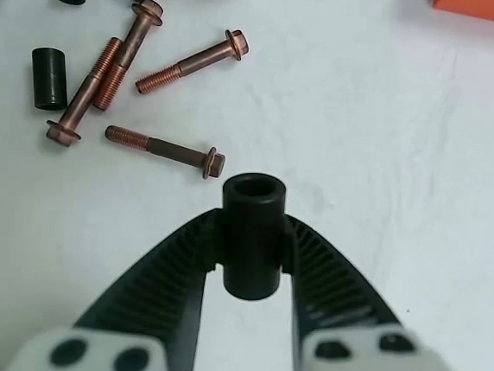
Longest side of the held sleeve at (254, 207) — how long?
It measures roughly 45 millimetres.
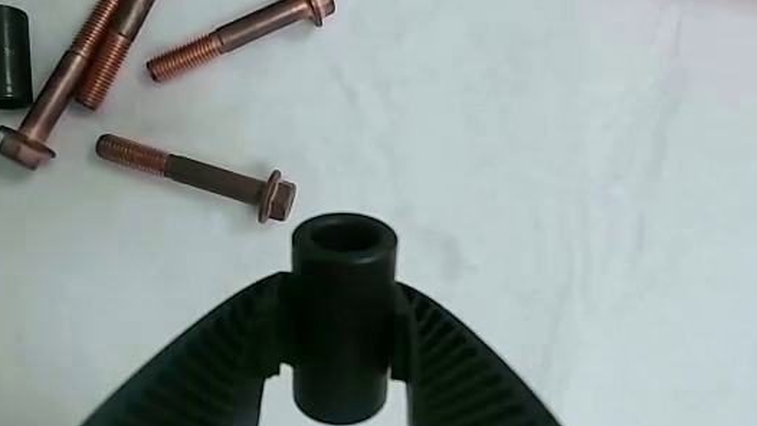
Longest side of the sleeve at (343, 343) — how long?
It measures roughly 45 millimetres.
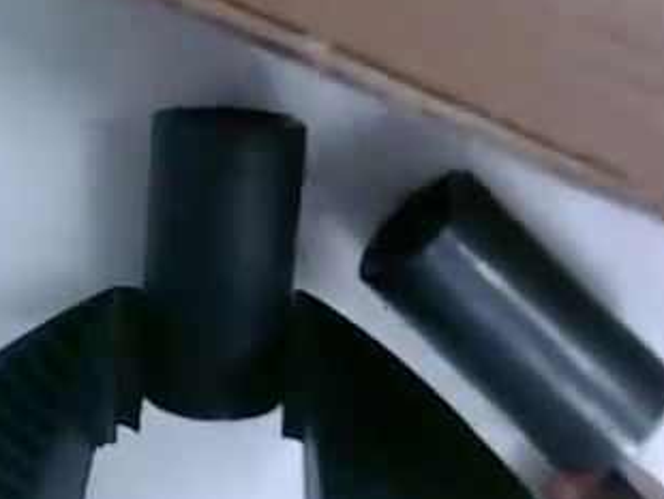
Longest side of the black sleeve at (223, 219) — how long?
It measures roughly 36 millimetres.
